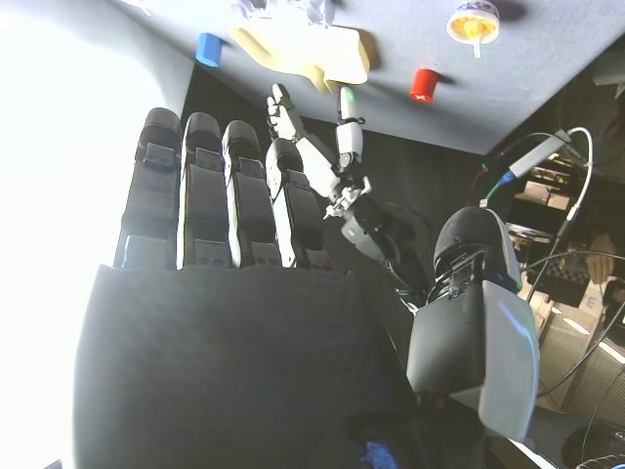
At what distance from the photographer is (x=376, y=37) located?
359mm

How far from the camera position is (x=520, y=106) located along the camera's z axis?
440 millimetres

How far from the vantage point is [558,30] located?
27.1 cm

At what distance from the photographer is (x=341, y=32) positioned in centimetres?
36.1

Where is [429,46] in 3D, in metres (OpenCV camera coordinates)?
(0.117, -0.231, 0.350)

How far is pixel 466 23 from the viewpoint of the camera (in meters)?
0.269

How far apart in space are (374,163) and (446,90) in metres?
0.397

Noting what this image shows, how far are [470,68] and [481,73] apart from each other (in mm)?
17

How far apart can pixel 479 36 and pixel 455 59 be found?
9.1 centimetres

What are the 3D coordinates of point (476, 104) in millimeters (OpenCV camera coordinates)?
(223, -224, 467)

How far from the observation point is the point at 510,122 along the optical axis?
50.4 centimetres

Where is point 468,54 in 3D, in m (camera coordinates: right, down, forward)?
(0.157, -0.220, 0.345)

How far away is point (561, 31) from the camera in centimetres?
27.1

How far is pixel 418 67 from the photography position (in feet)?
1.327

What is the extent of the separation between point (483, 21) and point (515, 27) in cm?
4.6

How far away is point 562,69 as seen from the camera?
12.86 inches
